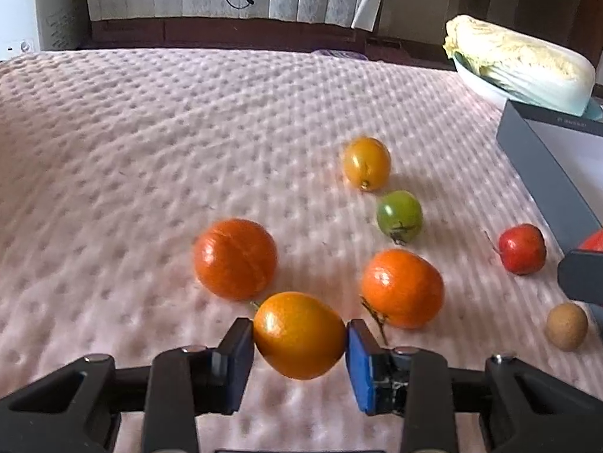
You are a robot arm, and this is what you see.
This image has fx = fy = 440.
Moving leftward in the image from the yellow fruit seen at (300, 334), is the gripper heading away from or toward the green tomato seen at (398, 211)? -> away from
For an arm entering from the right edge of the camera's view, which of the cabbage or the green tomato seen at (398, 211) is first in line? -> the cabbage
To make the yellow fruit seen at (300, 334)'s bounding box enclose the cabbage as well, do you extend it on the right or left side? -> right
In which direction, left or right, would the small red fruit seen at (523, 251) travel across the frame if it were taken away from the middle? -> right
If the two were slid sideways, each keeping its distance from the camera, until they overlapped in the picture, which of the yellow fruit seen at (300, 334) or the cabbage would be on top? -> the yellow fruit
